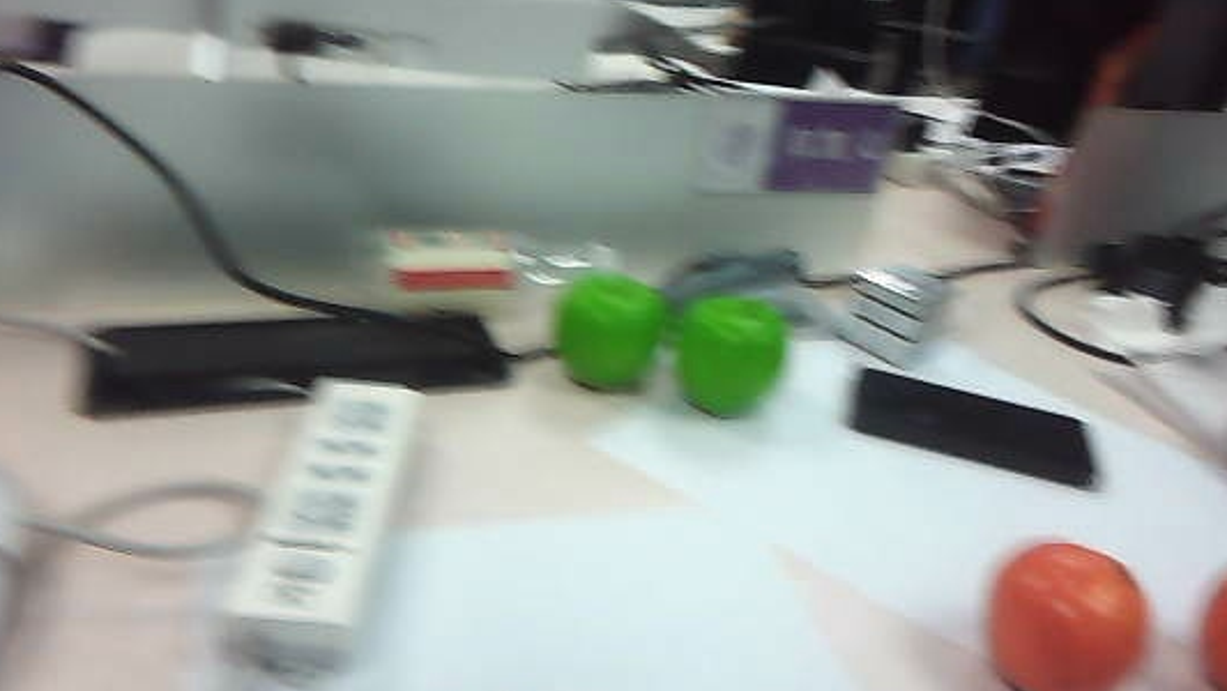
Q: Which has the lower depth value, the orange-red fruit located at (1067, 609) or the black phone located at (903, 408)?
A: The orange-red fruit, it seems.
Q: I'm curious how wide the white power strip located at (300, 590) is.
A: About 6.0 cm, judging by the image.
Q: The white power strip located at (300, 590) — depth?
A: Depth: 46.1 cm.
